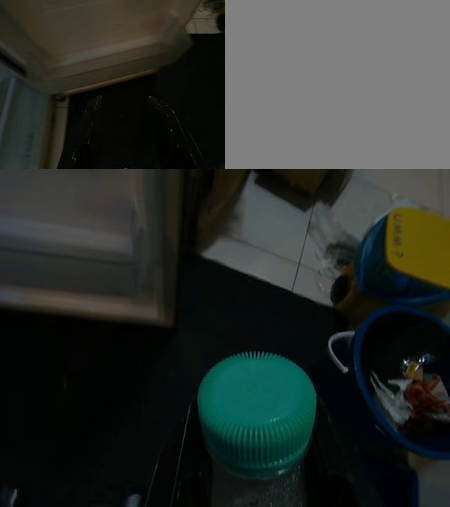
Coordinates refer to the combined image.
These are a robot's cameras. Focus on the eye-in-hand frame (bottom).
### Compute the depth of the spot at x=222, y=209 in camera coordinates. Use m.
0.910 m

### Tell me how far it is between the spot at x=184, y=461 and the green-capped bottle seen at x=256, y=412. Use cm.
2.3 cm

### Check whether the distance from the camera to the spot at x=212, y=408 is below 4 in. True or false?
True

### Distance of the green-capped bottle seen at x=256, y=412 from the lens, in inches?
2.5 in

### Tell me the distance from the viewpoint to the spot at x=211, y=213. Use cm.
85.0 cm

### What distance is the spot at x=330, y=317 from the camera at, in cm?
89.8 cm

